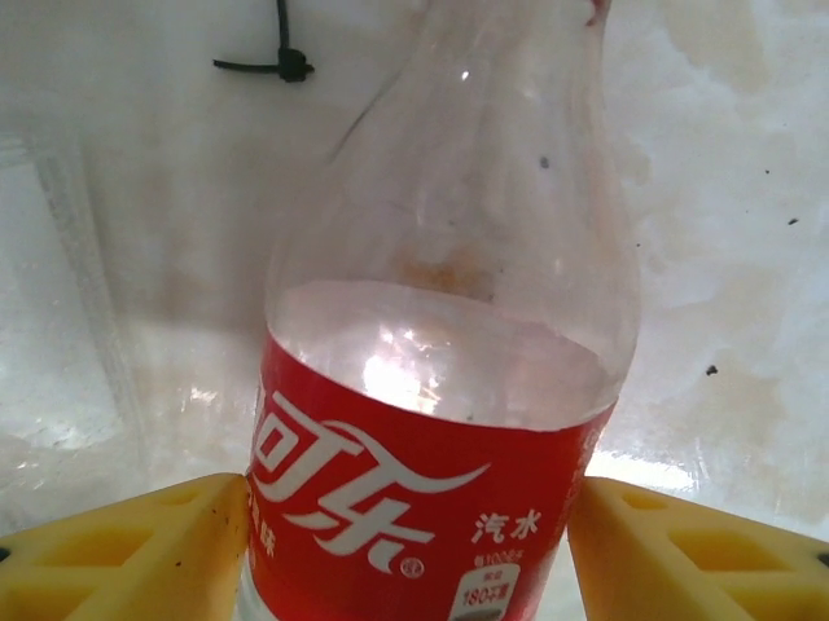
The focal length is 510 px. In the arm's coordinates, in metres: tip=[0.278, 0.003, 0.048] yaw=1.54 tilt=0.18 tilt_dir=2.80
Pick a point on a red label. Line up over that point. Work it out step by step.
Red label: pixel (426, 503)
Where the gripper would land: (410, 500)
Offset right in the picture: about 0.002 m
Offset up in the picture: about 0.014 m
Picture right, in the arm's axes = (cos(yaw), sin(yaw)) = (cos(1.54), sin(1.54)) = (0.031, 1.000)
Picture up, in the arm's axes = (-sin(yaw), cos(yaw)) = (-1.000, 0.031)
Move = offset right * picture right + offset up * picture up = 0.002 * (0.031, 1.000) + 0.014 * (-1.000, 0.031) = (-0.014, 0.002) m
Target = tip + move = (0.278, 0.003) + (-0.014, 0.002) = (0.264, 0.005) m
Length of the move = sqrt((-0.014)^2 + 0.002^2) = 0.014 m
Lined up to begin with (within 0.02 m)? 0.014 < 0.02, so yes
